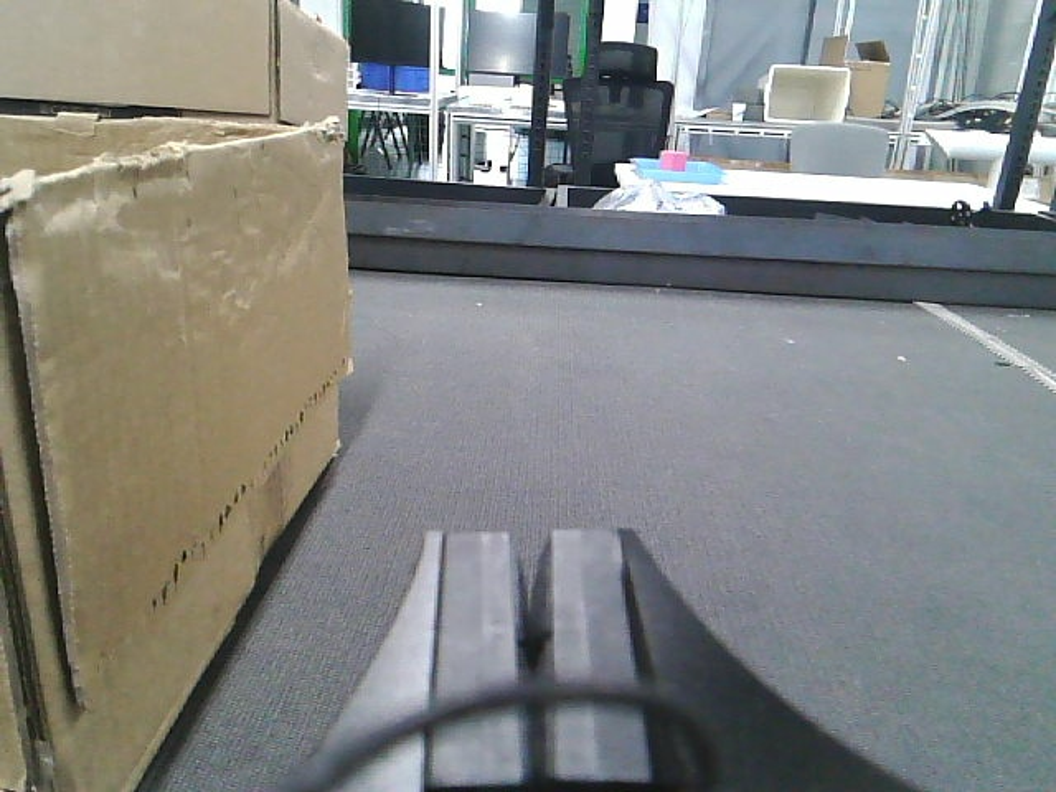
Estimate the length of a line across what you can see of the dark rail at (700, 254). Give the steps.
Physical size ≈ 8.2 cm
Edge pixels: (699, 289), (703, 216)
Apparent size = sqrt((703 - 699)^2 + (289 - 216)^2) = 73 px
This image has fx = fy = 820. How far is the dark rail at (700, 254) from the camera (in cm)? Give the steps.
Depth = focal length * physical size / apparent size = 820 * 8.2 / 73 = 92.1 cm
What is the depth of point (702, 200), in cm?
170.0
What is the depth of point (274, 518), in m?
0.395
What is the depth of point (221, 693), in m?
0.318
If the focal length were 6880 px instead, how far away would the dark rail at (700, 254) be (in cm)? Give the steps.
Depth = focal length * physical size / apparent size = 6880 * 8.2 / 73 = 772.8 cm
